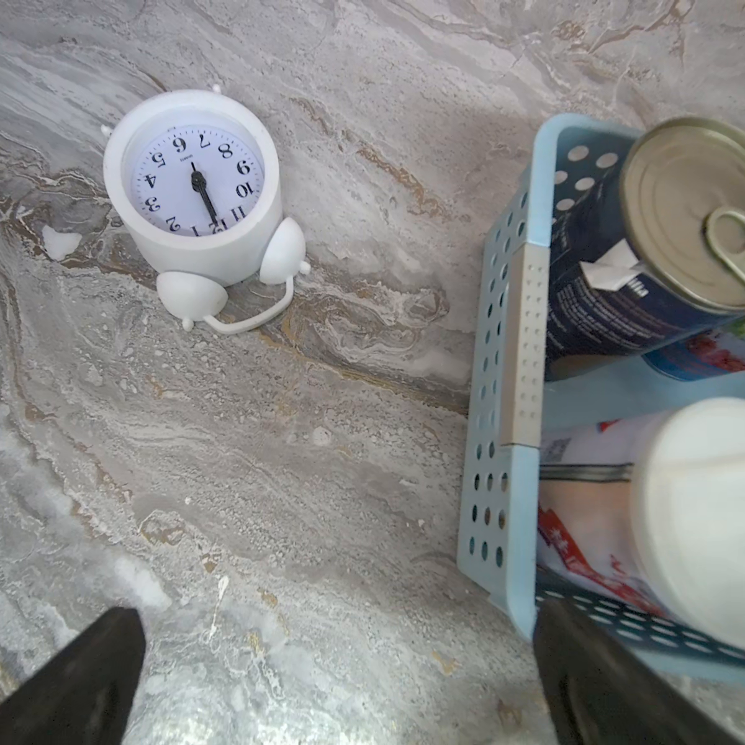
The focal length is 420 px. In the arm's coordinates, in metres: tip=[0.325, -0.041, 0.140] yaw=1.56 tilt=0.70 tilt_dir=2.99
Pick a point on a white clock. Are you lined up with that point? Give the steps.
White clock: pixel (192, 194)
Going straight down, the gripper lands at: (310, 539)
Gap right in the picture: about -0.065 m
Gap up in the picture: about 0.165 m
Picture right, in the arm's axes = (cos(yaw), sin(yaw)) = (cos(1.56), sin(1.56)) = (0.011, 1.000)
Picture up, in the arm's axes = (-sin(yaw), cos(yaw)) = (-1.000, 0.011)
Move = gap right * picture right + gap up * picture up = -0.065 * (0.011, 1.000) + 0.165 * (-1.000, 0.011) = (-0.166, -0.063) m
Target = tip + move = (0.325, -0.041) + (-0.166, -0.063) = (0.159, -0.104) m
Distance to move = sqrt((-0.166)^2 + (-0.063)^2) = 0.178 m
Lined up (within 0.02 m)? 0.178 >= 0.02, so no
